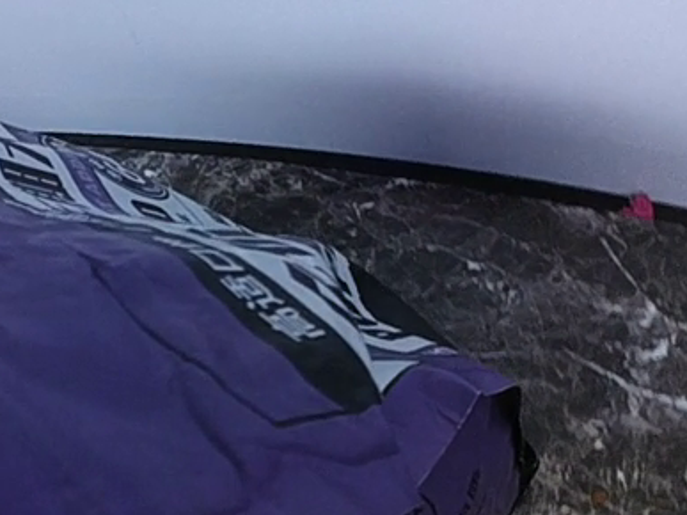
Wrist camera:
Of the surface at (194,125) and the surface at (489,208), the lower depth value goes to the surface at (489,208).
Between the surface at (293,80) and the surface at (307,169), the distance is 7.1 centimeters.
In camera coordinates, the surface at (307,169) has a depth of 47.5 centimeters.
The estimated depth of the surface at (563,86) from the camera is 37.7 centimeters.
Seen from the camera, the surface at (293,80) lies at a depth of 45.9 centimeters.
